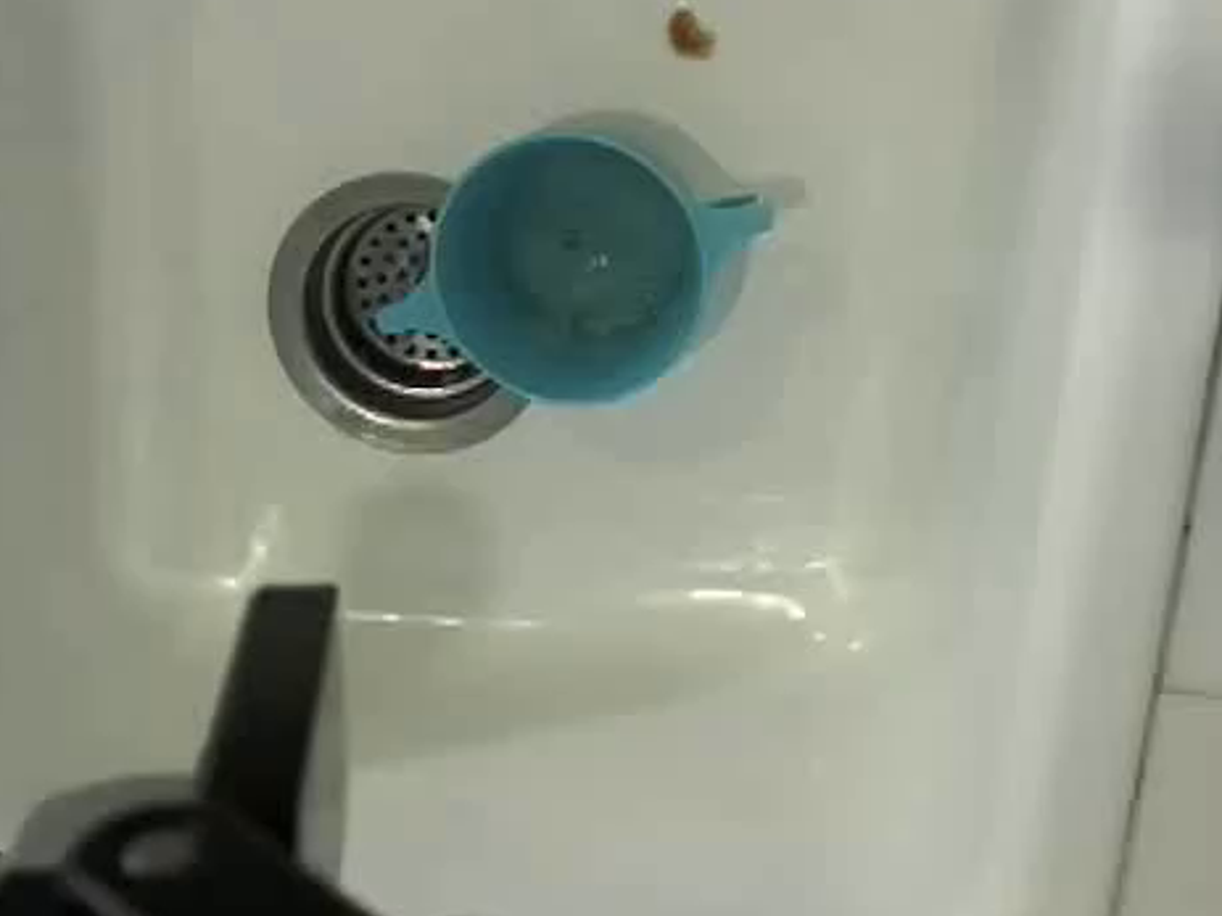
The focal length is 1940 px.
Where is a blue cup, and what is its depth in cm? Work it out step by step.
Location: (576, 267)
Opposite edges: (449, 184), (713, 333)
Apparent span = sqrt((713 - 449)^2 + (333 - 184)^2) = 303 px
Physical span ≈ 10.6 cm
Depth = focal length * physical span / apparent span = 1940 * 10.6 / 303 = 67.9 cm
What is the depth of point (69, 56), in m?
0.704
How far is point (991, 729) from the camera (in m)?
0.568
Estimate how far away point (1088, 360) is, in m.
0.499
